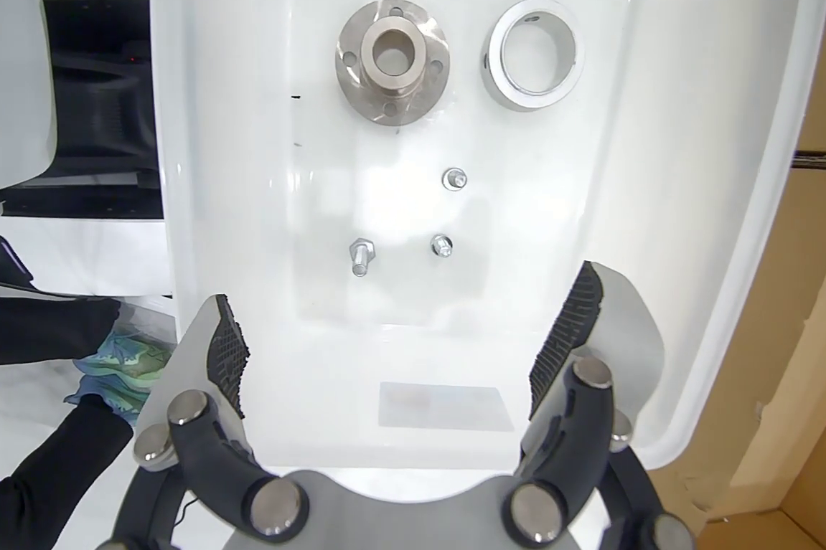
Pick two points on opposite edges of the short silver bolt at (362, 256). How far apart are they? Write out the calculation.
Physical size ≈ 2.2 cm
Edges: (360, 238), (365, 275)
Size in the image = √((365 − 360)² + (275 − 238)²) = 37 px
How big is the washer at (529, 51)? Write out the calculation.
Physical size ≈ 4.9 cm
Edges: (515, 5), (547, 106)
Size in the image = √((547 − 515)² + (106 − 5)²) = 106 px
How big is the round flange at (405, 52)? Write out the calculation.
Physical size ≈ 5.6 cm
Edges: (343, 92), (441, 30)
Size in the image = √((441 − 343)² + (92 − 30)²) = 116 px
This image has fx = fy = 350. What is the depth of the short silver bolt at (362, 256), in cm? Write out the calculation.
Distance from the camera = focal length × physical size ÷ size in the image = 350 × 2.2 ÷ 37 = 20.8 cm
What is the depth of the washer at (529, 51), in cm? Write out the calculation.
Distance from the camera = focal length × physical size ÷ size in the image = 350 × 4.9 ÷ 106 = 16.2 cm
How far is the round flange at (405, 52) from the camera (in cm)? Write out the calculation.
Distance from the camera = focal length × physical size ÷ size in the image = 350 × 5.6 ÷ 116 = 16.9 cm
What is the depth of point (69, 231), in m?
0.515
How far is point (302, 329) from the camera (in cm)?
22.2
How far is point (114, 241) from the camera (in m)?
0.531
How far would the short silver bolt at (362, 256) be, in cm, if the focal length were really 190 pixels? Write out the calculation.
Distance from the camera = focal length × physical size ÷ size in the image = 190 × 2.2 ÷ 37 = 11.3 cm
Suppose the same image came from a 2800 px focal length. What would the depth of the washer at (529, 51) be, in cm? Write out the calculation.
Distance from the camera = focal length × physical size ÷ size in the image = 2800 × 4.9 ÷ 106 = 129.4 cm
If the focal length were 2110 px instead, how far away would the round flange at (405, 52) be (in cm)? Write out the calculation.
Distance from the camera = focal length × physical size ÷ size in the image = 2110 × 5.6 ÷ 116 = 101.9 cm
